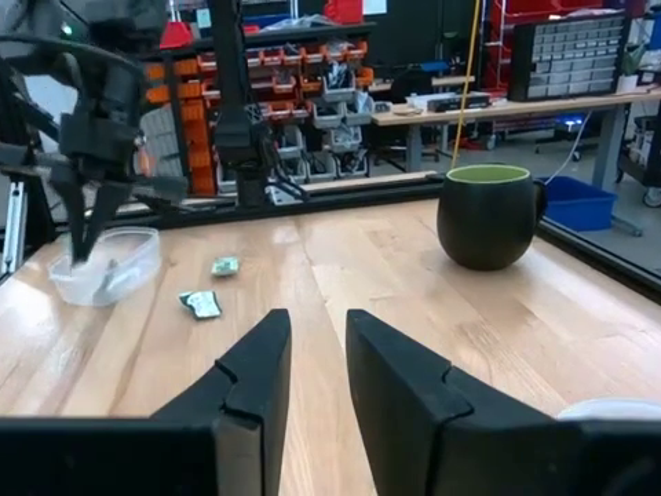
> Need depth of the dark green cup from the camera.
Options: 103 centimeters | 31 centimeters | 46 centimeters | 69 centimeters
46 centimeters
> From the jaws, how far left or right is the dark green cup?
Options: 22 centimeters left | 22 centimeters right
22 centimeters right
